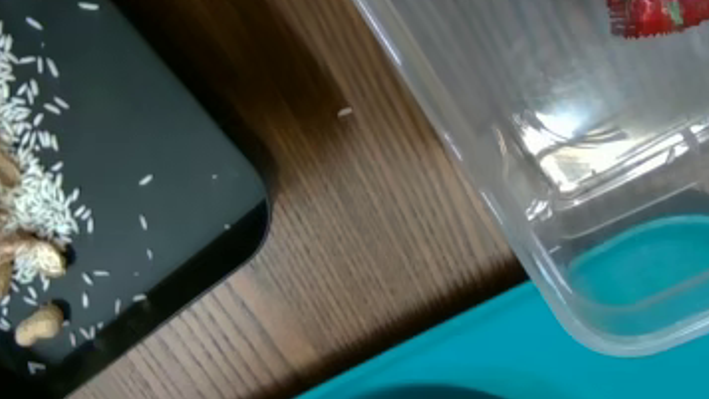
The vector from the surface at (22, 8) to the surface at (410, 388) has a length of 0.219 m.
The distance from the surface at (336, 245) to the surface at (547, 78) is 0.106 m.
The distance from the surface at (304, 112) to the surface at (535, 197) is 0.096 m.
From the lens, the surface at (410, 388) is about 0.281 m away.
The surface at (304, 112) lies at roughly 0.256 m from the camera.
The surface at (22, 8) sits 0.254 m from the camera.
The surface at (547, 78) is at a depth of 0.237 m.
